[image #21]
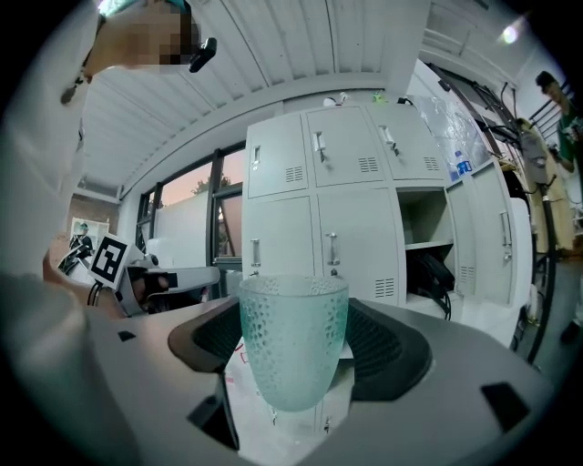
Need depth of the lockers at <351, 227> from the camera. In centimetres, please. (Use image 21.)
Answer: 44.3 centimetres
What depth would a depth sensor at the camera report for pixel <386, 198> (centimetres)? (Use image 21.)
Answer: 42.1 centimetres
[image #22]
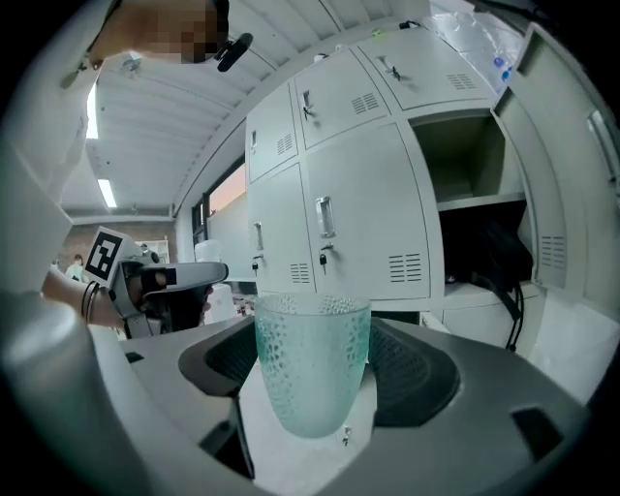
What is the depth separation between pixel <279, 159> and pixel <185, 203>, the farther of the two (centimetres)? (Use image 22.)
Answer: 234.9 centimetres
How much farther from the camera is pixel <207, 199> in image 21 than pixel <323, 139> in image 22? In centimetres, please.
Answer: 122.2 centimetres
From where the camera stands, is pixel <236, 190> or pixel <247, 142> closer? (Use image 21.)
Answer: pixel <247, 142>
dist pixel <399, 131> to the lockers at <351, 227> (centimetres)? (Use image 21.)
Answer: 49.8 centimetres
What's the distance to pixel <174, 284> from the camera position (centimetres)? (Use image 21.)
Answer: 13.6 centimetres
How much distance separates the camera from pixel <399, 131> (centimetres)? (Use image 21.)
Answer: 42.4 centimetres
